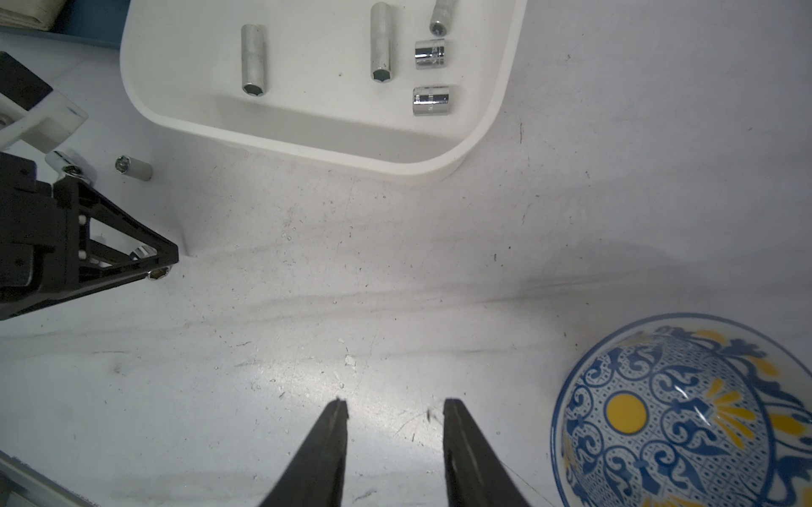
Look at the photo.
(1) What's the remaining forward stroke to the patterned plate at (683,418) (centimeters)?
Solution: ~4.9 centimeters.
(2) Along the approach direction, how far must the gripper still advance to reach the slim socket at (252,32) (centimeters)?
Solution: ~22.2 centimeters.
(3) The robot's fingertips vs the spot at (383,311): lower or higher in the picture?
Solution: Lower.
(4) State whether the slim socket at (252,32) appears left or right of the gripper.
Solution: Left.
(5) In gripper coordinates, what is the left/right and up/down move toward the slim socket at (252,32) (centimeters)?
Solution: Left by 12.2 centimeters and up by 13.6 centimeters.
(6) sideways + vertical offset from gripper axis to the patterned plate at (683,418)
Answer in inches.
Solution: Right by 6.7 inches and down by 2.7 inches.
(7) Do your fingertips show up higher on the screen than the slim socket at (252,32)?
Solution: No.
